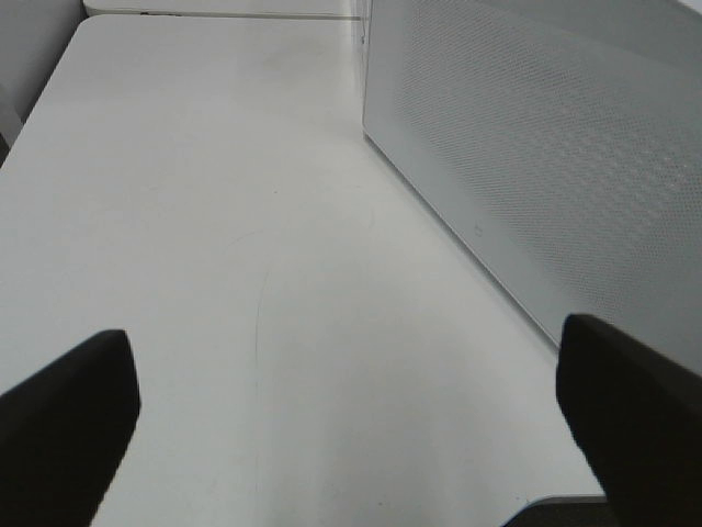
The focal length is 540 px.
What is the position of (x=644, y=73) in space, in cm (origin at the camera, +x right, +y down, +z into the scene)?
(14.2, -8.0, 26.4)

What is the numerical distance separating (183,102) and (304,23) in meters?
0.210

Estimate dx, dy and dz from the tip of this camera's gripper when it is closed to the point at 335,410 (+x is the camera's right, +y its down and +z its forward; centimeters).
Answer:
(-0.9, 8.3, 24.6)

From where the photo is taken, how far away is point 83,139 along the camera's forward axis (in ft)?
1.779

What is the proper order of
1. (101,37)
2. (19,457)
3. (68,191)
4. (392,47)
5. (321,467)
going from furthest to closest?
(101,37) > (68,191) > (392,47) > (321,467) > (19,457)

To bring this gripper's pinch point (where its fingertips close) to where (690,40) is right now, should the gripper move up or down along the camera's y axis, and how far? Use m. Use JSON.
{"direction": "up", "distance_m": 0.119}

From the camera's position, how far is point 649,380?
9.0cm

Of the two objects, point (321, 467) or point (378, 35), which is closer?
point (321, 467)

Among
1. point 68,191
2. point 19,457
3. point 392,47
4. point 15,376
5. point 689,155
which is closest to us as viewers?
point 19,457

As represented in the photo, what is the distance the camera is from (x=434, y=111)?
1.404ft

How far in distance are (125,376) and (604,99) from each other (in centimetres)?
27.1

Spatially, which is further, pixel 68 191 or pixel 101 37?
pixel 101 37

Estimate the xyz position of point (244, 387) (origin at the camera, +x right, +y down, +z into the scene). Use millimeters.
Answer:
(-73, 102, 376)

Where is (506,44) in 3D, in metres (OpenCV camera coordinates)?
(0.097, -0.120, 0.337)

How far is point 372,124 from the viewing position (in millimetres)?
529

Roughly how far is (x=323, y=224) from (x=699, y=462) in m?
0.407

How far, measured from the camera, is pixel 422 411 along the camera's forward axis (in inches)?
14.49

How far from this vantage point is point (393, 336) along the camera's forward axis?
40.5 cm

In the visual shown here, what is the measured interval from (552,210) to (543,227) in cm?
1.7

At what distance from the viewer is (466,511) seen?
1.080 feet

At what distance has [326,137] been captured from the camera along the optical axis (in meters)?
0.553

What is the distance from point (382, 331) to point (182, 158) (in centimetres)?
26.6

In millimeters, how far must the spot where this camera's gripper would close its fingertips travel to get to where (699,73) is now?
222

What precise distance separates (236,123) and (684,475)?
0.534 metres

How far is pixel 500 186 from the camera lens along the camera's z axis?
38.8 centimetres

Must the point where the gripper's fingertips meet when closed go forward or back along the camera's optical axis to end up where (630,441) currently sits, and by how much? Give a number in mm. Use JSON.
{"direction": "back", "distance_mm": 24}

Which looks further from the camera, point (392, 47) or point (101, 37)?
point (101, 37)
